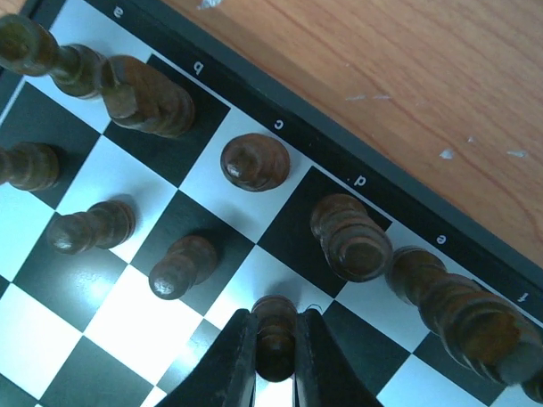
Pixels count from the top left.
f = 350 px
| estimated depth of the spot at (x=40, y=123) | 12 cm. |
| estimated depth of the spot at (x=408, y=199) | 11 cm. |
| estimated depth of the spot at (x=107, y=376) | 12 cm. |
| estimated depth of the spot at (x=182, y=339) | 12 cm. |
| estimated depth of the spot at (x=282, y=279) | 12 cm. |
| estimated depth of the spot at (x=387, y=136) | 12 cm. |
